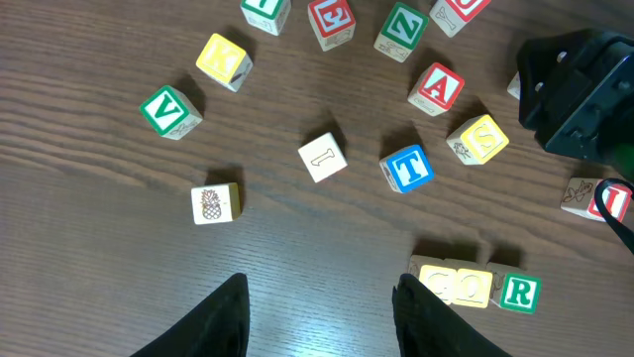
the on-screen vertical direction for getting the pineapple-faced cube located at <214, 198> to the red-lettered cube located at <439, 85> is up
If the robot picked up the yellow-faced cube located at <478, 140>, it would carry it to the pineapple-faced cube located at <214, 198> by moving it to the left in the frame.
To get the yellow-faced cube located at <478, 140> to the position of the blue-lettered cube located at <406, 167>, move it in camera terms 0.058 m to the left, 0.021 m down and 0.000 m forward.
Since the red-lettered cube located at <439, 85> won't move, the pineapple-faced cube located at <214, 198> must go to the right in the image to meet it.
